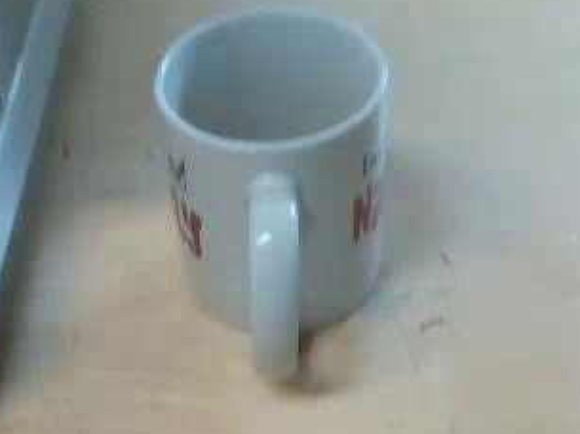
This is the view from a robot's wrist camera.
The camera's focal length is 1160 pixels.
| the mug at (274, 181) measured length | 14 cm |
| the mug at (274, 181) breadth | 8 cm |
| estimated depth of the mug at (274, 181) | 38 cm |
